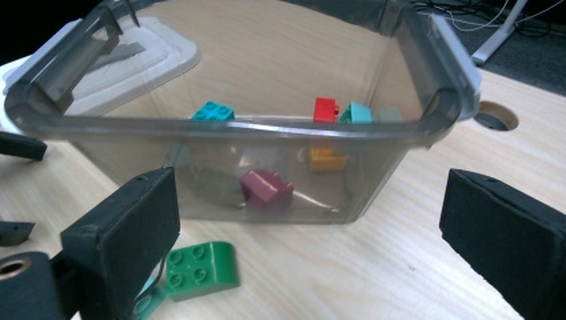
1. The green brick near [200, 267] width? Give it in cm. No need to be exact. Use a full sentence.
The width across the green brick near [200, 267] works out to 3 cm.
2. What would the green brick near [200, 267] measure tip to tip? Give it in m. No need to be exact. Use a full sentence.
The span of the green brick near [200, 267] along its longest direction is 0.05 m.
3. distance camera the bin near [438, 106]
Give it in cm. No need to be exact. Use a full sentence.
The distance between the lens and the bin near [438, 106] is 14 cm.
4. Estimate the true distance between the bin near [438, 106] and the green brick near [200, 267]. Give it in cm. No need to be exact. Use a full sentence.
Between the bin near [438, 106] and the green brick near [200, 267], the distance is 18 cm.
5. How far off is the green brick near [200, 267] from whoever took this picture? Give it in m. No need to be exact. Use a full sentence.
The camera is separated from the green brick near [200, 267] by 0.20 m.
